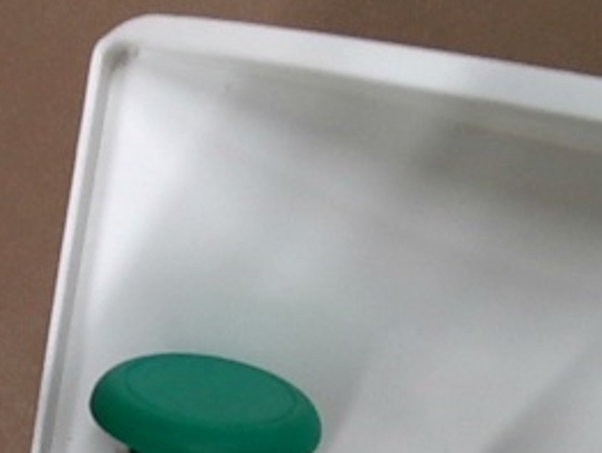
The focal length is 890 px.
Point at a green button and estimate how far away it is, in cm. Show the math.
Pixel: (187, 410)
Edges: (90, 405), (319, 421)
Size in pixels = √((319 - 90)² + (421 - 405)²) = 230 px
Real size ≈ 4.1 cm
Depth = focal length · real size / size in pixels = 890 · 4.1 / 230 = 15.9 cm
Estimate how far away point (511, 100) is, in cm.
11.7
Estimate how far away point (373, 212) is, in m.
0.195
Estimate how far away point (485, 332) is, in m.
0.199
